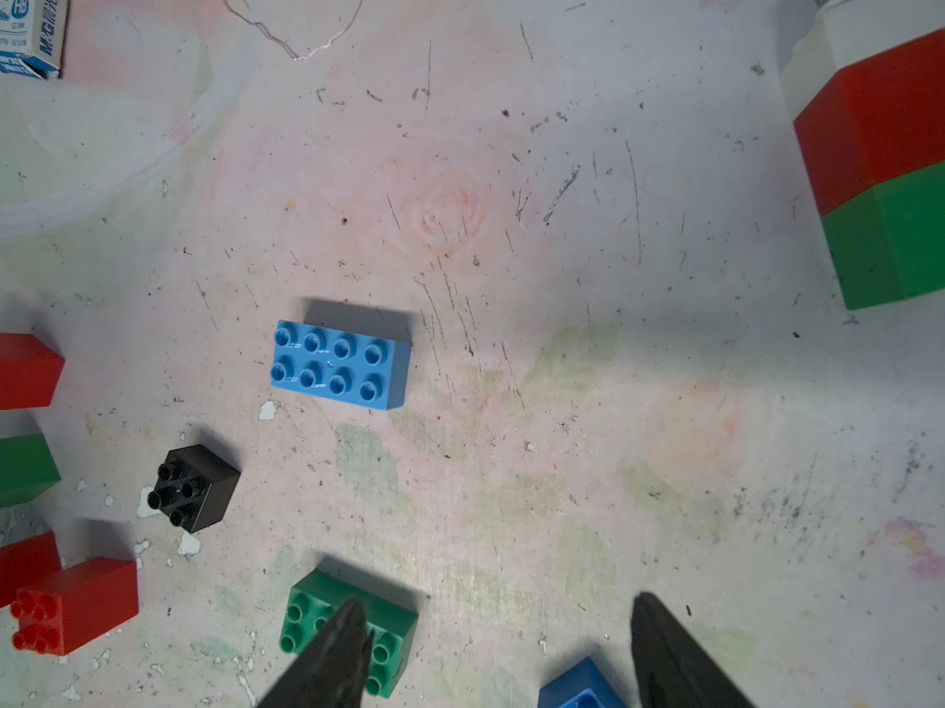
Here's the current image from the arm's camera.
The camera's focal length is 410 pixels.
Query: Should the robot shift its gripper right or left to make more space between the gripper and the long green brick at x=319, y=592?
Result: right
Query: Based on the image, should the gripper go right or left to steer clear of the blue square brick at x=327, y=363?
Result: right
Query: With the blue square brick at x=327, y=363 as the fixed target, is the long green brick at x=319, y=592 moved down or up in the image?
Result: up
